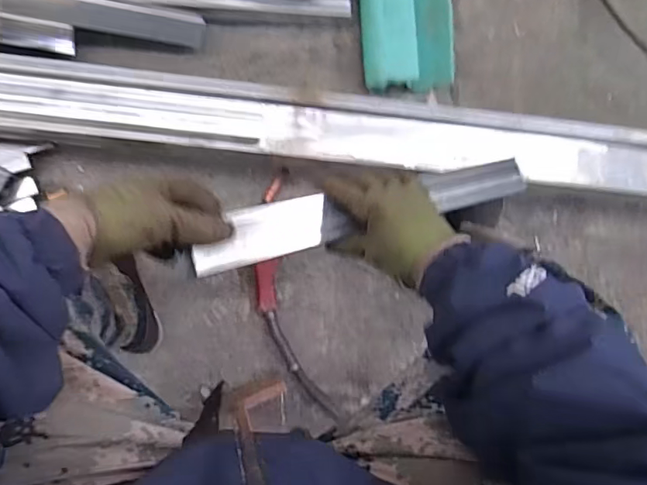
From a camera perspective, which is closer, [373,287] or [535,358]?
[535,358]

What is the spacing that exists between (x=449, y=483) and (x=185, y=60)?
77.5 centimetres

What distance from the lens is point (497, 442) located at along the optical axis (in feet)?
1.344

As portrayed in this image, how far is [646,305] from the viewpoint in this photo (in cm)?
103.9

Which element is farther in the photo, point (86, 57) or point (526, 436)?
point (86, 57)

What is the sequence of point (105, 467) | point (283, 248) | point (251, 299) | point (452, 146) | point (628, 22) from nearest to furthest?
1. point (105, 467)
2. point (283, 248)
3. point (452, 146)
4. point (251, 299)
5. point (628, 22)

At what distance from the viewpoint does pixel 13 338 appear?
330mm

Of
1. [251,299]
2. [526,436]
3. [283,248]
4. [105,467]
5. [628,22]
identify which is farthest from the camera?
[628,22]

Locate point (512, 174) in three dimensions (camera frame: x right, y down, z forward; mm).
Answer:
(261, -94, 718)

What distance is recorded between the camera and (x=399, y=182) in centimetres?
55.2

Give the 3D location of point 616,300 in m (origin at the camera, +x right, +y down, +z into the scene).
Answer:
(0.573, 0.113, 1.030)

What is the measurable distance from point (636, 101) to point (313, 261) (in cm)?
71.1

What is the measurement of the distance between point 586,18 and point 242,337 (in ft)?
2.996

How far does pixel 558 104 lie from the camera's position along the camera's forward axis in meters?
1.058

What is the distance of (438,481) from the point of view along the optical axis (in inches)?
19.03

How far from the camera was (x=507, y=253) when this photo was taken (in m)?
0.454

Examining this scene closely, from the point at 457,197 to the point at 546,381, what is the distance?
31.7cm

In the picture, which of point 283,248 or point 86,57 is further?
point 86,57

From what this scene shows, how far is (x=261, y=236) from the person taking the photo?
499mm

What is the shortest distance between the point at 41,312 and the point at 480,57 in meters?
0.938

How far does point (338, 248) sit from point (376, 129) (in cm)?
30.0

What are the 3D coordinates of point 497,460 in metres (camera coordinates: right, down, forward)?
(0.139, 0.174, 0.418)

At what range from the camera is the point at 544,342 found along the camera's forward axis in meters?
0.403
